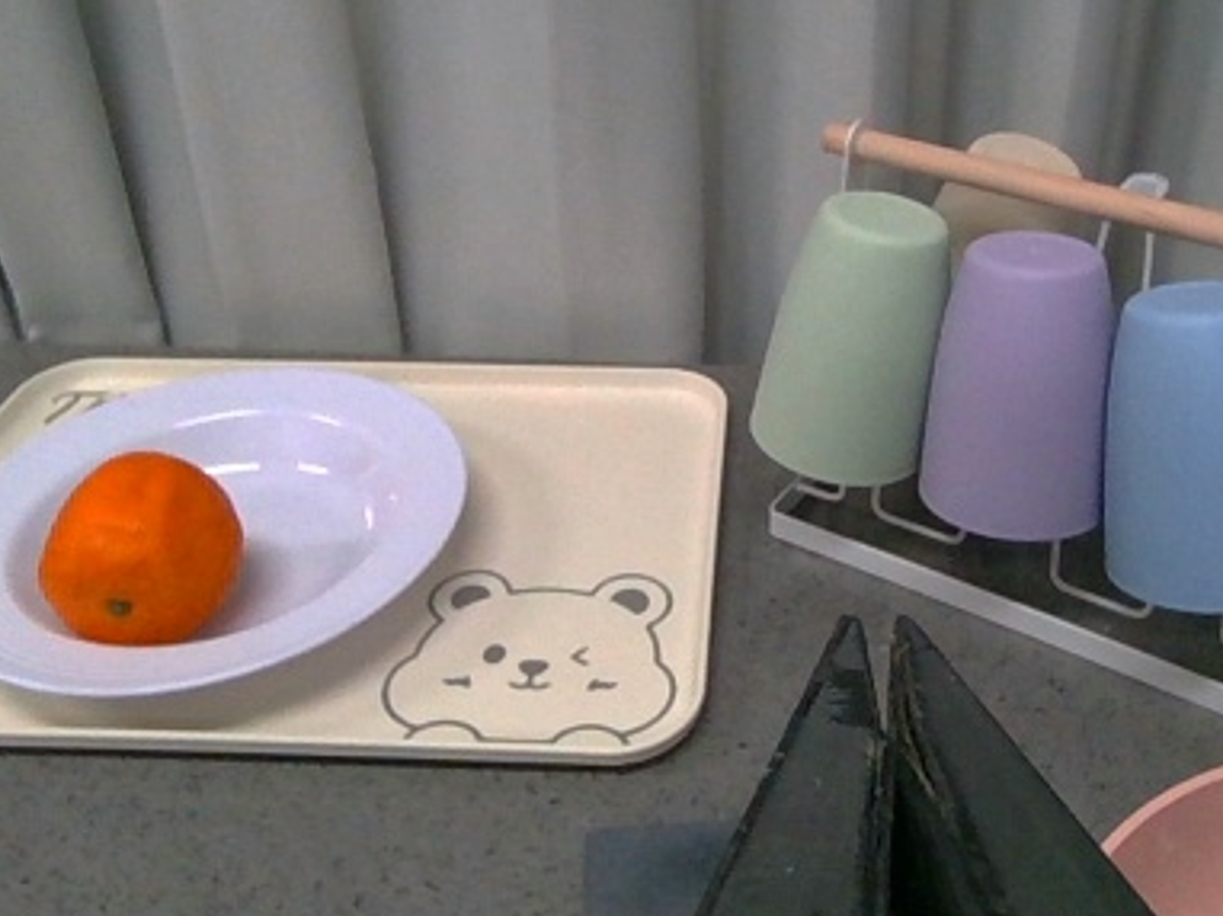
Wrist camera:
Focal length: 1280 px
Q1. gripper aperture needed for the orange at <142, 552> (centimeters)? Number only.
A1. 7.0

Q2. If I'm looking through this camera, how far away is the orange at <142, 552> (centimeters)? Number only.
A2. 48.9

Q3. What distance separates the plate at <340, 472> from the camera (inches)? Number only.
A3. 24.9

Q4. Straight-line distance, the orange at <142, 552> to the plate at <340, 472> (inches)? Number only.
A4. 5.8

